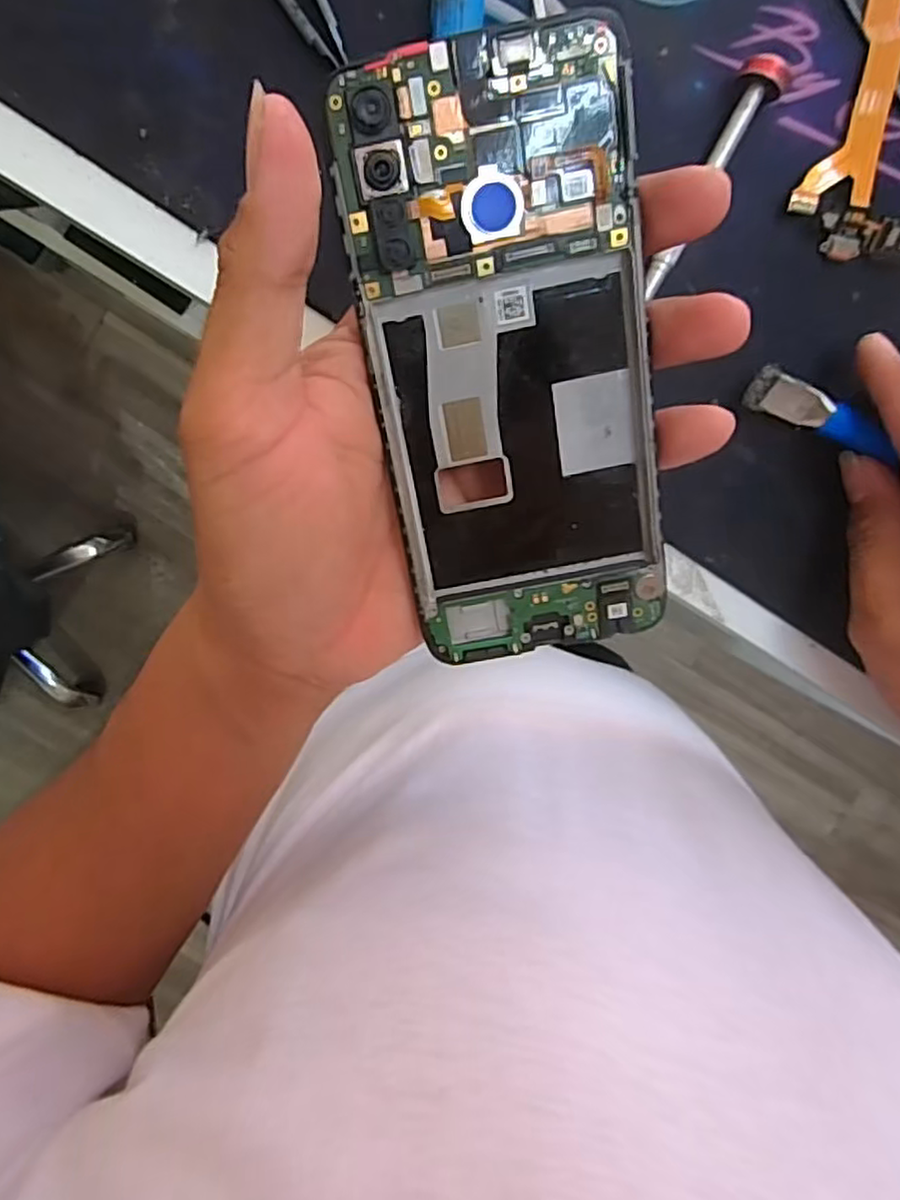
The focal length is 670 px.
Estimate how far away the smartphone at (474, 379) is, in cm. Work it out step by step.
Opposite edges: (465, 33), (568, 642)
Real span across the view ≈ 15.9 cm
Apparent span = √((568 - 465)² + (642 - 33)²) = 618 px
Depth = focal length × real span / apparent span = 670 × 15.9 / 618 = 17.2 cm
